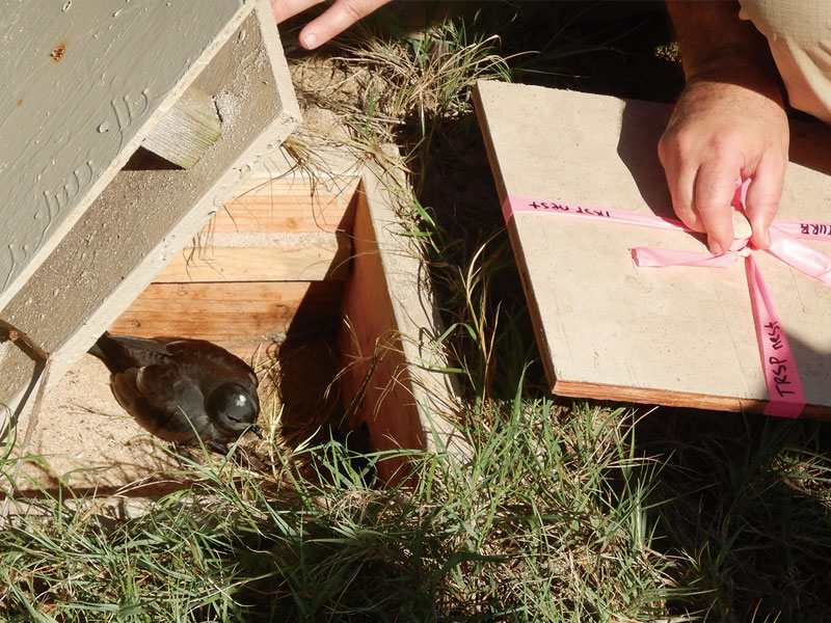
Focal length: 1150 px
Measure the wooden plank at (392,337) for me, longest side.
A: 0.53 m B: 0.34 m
B
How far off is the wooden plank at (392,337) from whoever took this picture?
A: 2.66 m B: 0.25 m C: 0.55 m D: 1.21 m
D
